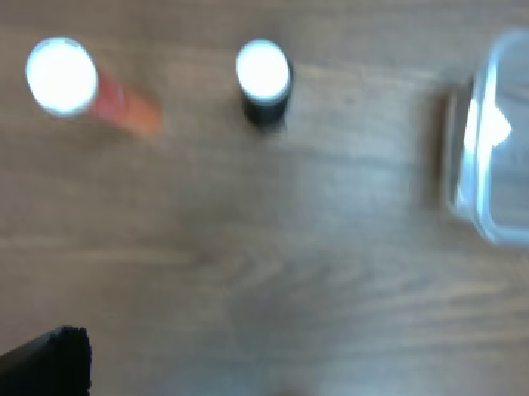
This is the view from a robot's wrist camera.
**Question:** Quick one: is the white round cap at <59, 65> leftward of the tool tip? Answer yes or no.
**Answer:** yes

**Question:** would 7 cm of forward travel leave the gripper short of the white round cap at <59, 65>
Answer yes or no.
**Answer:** yes

